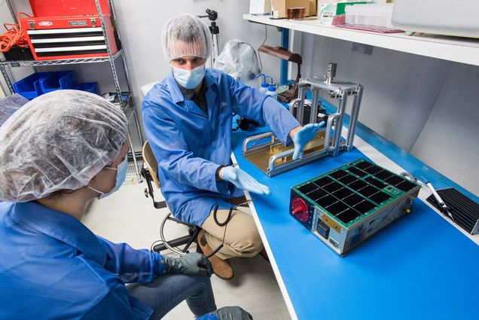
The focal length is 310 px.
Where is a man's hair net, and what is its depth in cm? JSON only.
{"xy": [186, 38], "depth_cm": 117.3}
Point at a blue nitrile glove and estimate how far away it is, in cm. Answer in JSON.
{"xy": [243, 181], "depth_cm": 100.7}
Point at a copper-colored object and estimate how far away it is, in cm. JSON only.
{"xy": [280, 147], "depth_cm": 127.5}
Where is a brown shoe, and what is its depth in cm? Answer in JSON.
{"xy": [215, 260], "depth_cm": 146.6}
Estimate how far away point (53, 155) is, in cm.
68.2
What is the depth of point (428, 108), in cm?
112.6
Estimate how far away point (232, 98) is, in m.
1.420
